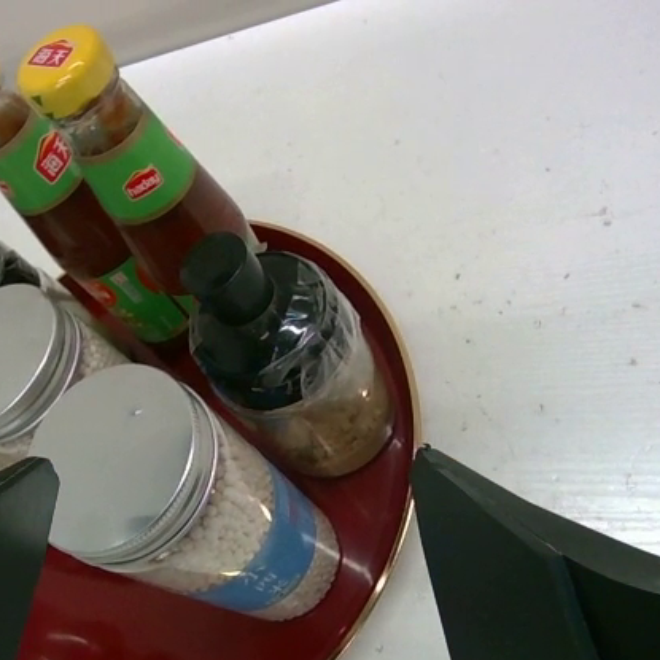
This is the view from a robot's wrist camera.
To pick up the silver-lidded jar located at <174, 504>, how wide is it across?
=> About 0.056 metres.
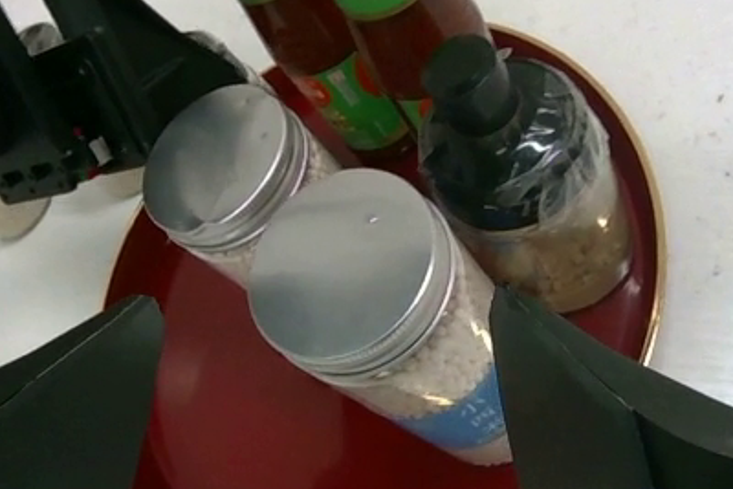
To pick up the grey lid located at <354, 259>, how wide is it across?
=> About 0.054 metres.
